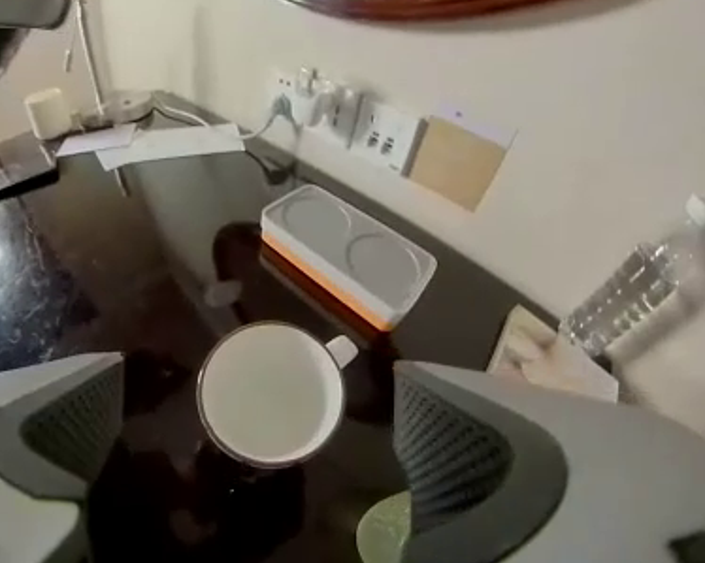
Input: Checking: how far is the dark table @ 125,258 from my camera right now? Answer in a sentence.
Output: Relative to the camera, the dark table @ 125,258 sits at a depth of 24.7cm.
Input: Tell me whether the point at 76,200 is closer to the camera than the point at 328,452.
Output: No.
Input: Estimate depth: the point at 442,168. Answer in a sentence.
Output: From the viewpoint of this photo, the point at 442,168 is 36.1cm away.
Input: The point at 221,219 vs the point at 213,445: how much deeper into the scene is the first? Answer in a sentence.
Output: From the viewpoint, the point at 221,219 is farther than the point at 213,445 by approximately 13.5cm.
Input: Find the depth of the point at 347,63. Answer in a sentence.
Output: The camera is separated from the point at 347,63 by 32.8cm.
